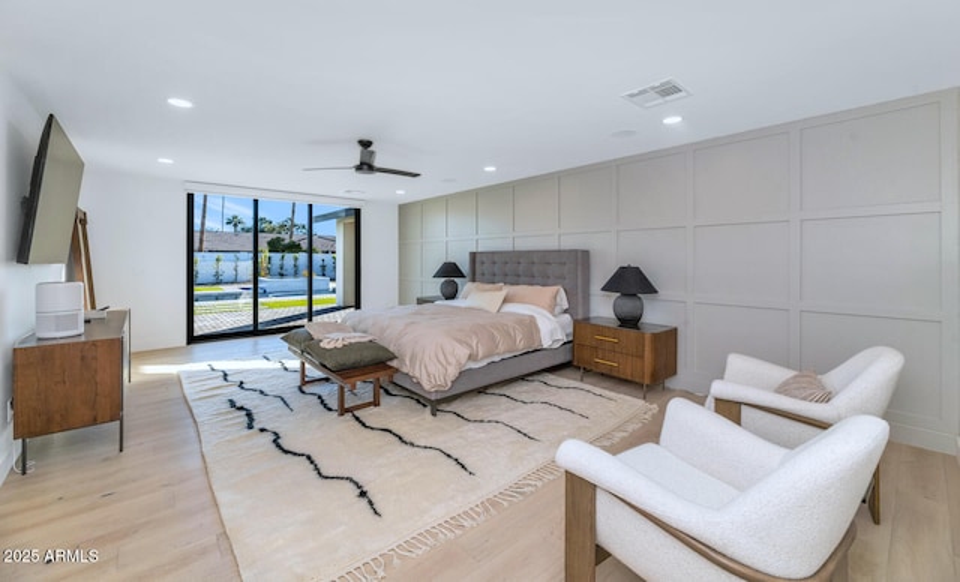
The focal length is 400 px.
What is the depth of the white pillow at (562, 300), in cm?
485.2
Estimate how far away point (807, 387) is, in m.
2.156
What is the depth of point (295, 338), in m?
4.039
